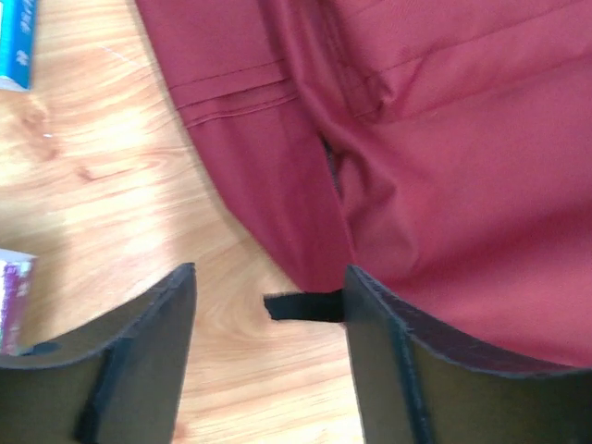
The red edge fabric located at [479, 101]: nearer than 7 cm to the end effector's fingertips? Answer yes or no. no
